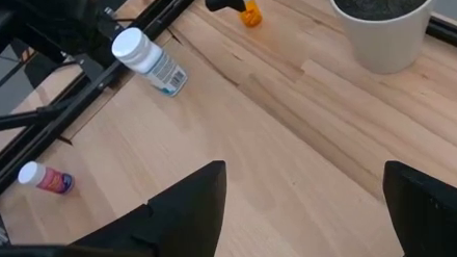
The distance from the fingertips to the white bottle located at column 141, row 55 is 31 centimetres.
